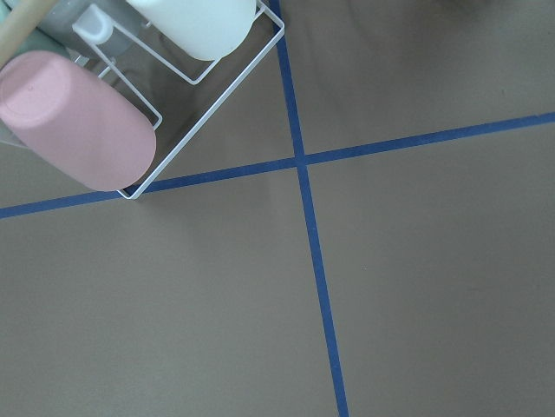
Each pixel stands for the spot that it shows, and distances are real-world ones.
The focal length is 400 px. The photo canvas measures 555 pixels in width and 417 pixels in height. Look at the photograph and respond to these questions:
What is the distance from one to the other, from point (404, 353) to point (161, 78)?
14.55 inches

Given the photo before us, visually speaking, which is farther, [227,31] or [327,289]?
[327,289]

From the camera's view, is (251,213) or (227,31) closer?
(227,31)

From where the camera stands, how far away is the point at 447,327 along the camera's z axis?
15.70 inches

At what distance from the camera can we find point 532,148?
1.297ft

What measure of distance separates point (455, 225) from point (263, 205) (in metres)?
0.192

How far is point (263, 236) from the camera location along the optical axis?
0.408m

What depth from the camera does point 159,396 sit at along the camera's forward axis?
41.2 centimetres

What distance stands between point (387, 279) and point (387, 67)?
0.693 feet

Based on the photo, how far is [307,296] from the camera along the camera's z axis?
1.333 feet

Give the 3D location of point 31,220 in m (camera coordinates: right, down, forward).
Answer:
(-0.256, 0.010, 0.419)

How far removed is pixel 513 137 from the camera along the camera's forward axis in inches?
15.60

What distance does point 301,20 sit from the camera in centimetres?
40.8

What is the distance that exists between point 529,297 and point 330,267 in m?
0.196

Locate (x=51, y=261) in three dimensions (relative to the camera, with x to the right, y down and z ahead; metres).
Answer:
(-0.235, 0.052, 0.418)

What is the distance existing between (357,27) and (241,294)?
29.3 centimetres

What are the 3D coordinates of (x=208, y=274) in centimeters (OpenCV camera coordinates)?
(-7.1, 6.5, 41.1)

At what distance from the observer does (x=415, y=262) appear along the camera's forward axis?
1.314 ft

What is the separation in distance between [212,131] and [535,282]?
0.354 metres

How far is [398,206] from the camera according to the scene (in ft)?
1.317

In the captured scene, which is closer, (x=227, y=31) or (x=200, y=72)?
(x=227, y=31)
